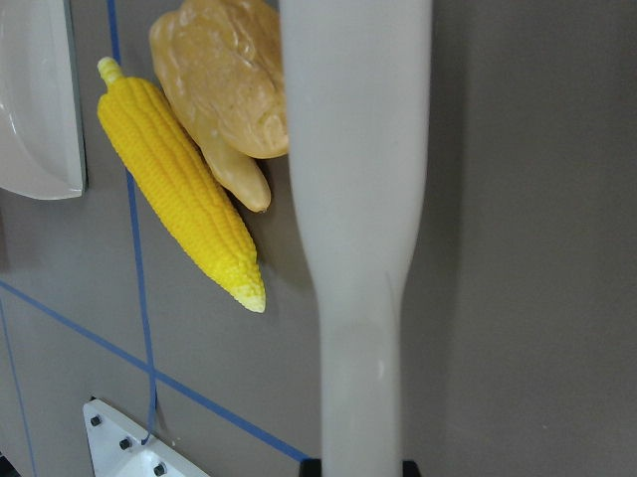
Depth reading at the spot at column 428, row 397?
a. 10.2 in
b. 15.8 in
-> a
Need depth of the spot at column 70, row 238 from the camera.
a. 19.4 in
b. 34.2 in
c. 60.3 in
-> a
I'm wondering how far the spot at column 97, row 313 is from the spot at column 602, row 109.
a. 9.3 in
b. 19.1 in
-> b
I want to know how far the spot at column 42, row 303 is from the camera.
a. 22.9 in
b. 12.4 in
c. 6.7 in
-> a
Calculate the distance from the spot at column 70, row 238 to the spot at column 42, row 303.
a. 5.9 in
b. 3.4 in
-> a
Of the two, the spot at column 97, row 313 and the spot at column 602, row 109, which one is farther back?
a. the spot at column 97, row 313
b. the spot at column 602, row 109
-> a
